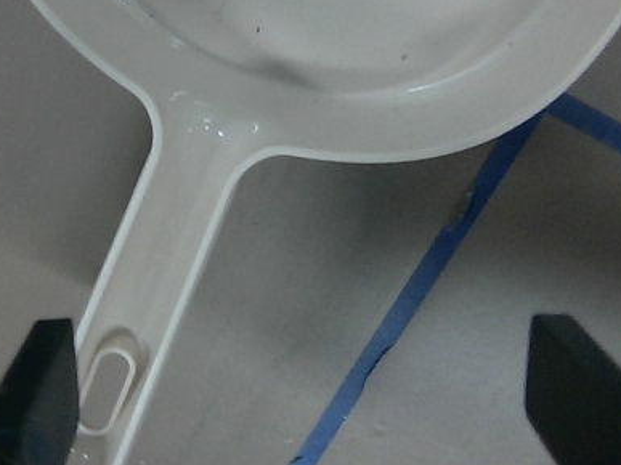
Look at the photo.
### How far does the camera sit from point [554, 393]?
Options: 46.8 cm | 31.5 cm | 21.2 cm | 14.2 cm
14.2 cm

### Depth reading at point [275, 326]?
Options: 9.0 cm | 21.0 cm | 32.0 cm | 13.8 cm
32.0 cm

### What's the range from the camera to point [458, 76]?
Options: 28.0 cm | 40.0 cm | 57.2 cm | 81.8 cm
28.0 cm

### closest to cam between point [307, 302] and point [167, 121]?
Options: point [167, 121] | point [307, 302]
point [167, 121]

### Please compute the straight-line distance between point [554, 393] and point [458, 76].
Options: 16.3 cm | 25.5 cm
16.3 cm

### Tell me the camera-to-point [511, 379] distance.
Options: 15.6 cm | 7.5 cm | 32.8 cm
32.8 cm

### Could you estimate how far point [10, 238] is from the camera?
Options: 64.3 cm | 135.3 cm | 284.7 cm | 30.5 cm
30.5 cm

